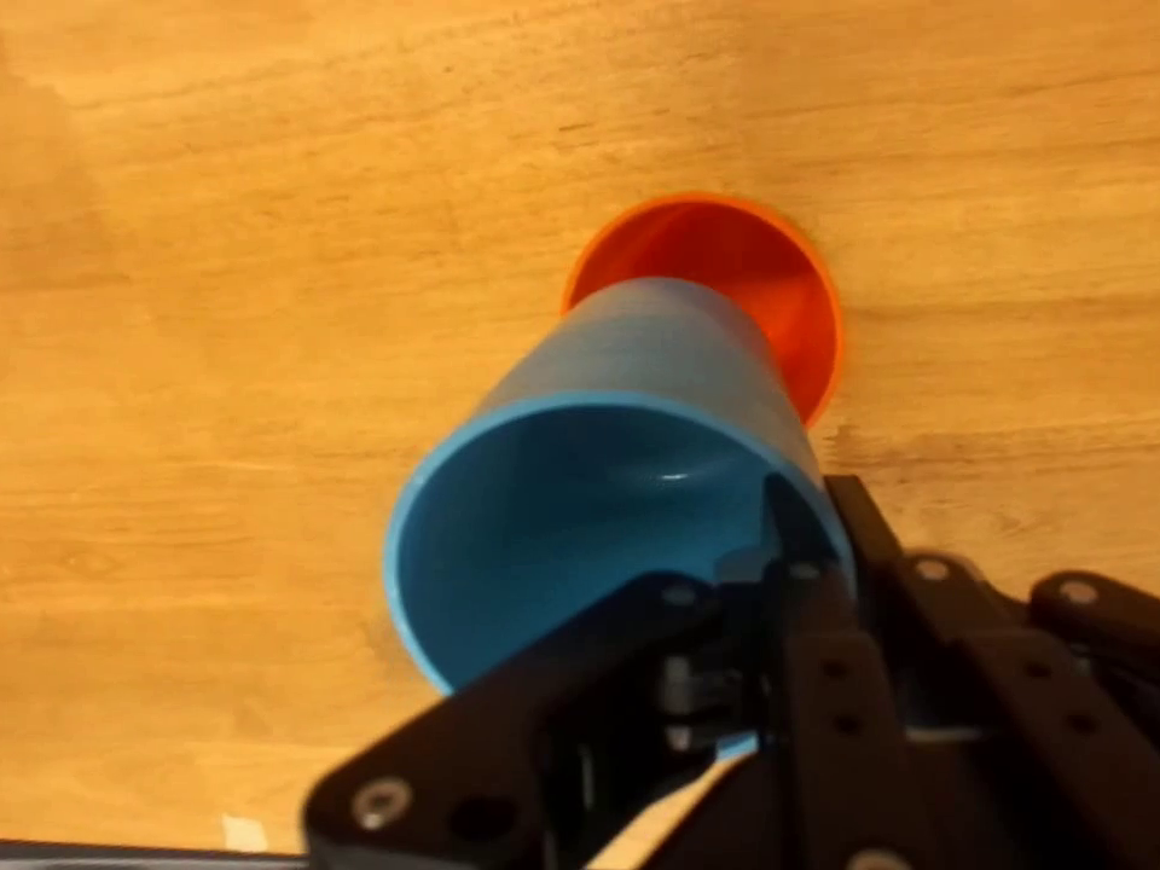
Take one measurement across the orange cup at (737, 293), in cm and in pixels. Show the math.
True size ≈ 8.9 cm
Edge pixels: (600, 229), (841, 342)
Size in the image = sqrt((841 - 600)^2 + (342 - 229)^2) = 266 px
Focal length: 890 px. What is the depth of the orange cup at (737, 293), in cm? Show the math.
Distance = focal length * true size / size in the image = 890 * 8.9 / 266 = 29.8 cm
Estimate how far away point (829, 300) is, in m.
0.30
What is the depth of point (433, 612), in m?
0.16
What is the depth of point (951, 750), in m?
0.09
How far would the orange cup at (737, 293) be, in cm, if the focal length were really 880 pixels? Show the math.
Distance = focal length * true size / size in the image = 880 * 8.9 / 266 = 29.4 cm
